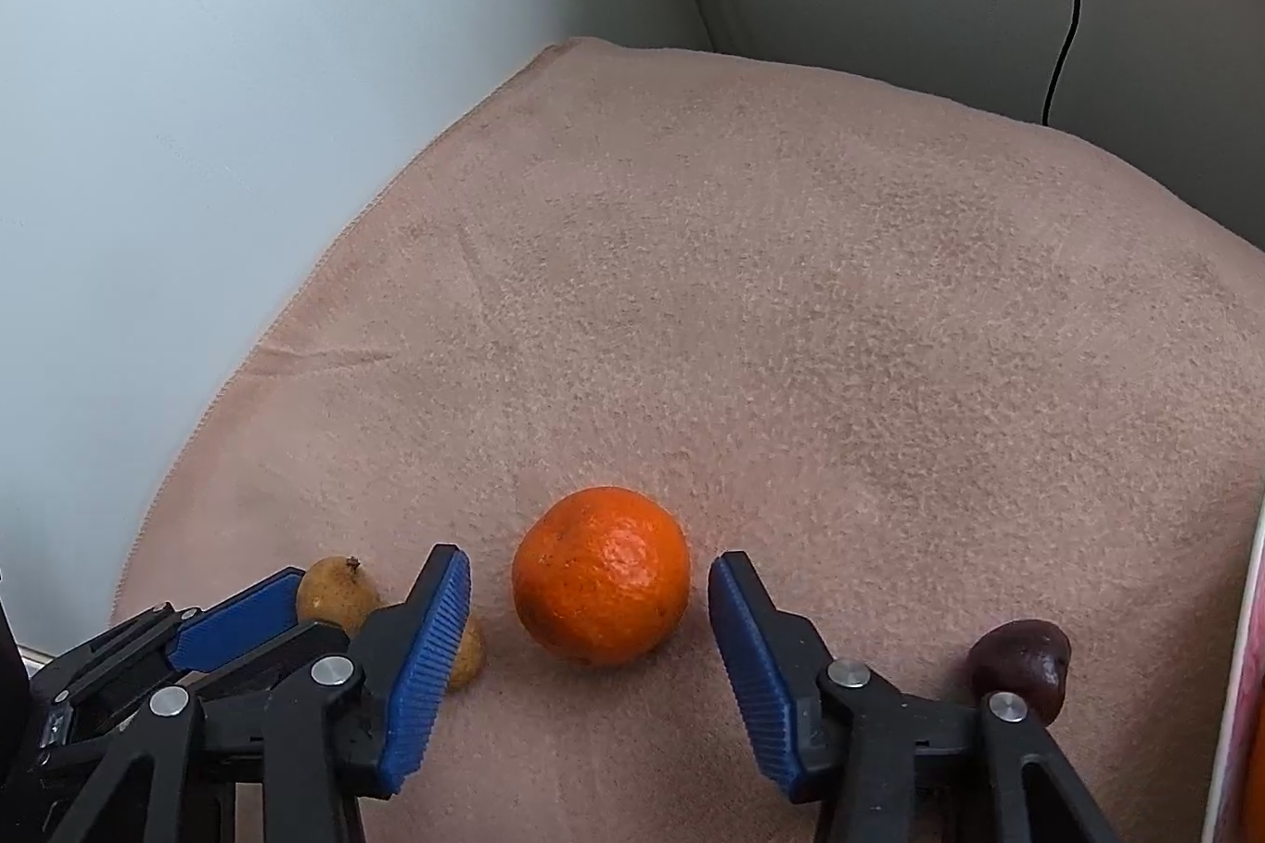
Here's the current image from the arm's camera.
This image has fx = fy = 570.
Could you tell me the width of the tangerine at 599,576? ~39 millimeters
Find the distance between the dark chestnut-like fruit at 1024,663 and the camera. ~77 millimeters
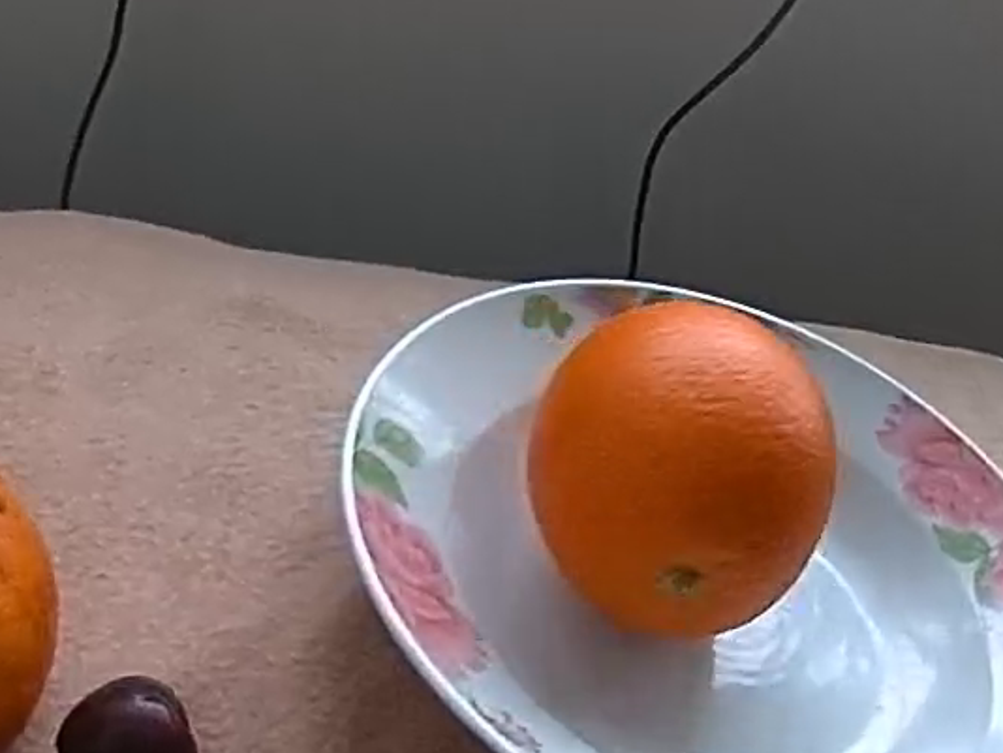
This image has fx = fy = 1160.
Could you tell me the width of the smooth orange at 682,468? ~61 millimeters
Find the distance between the smooth orange at 682,468 and the camera. ~209 millimeters
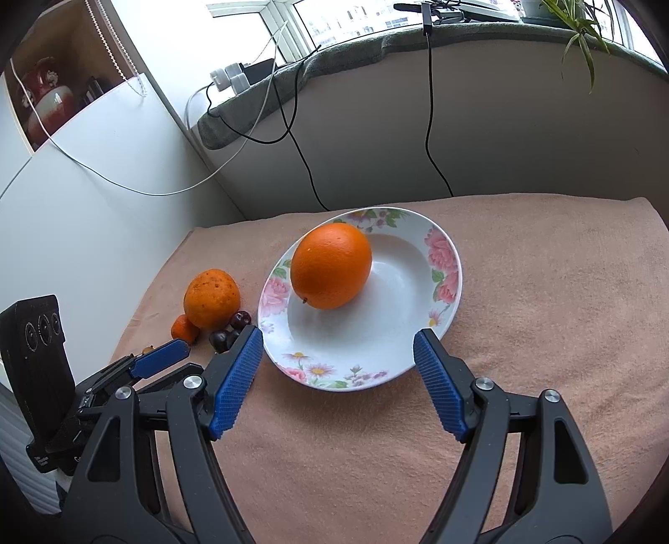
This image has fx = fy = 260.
Find the distance between the smooth orange at 331,266 and the camera. ~192 millimeters
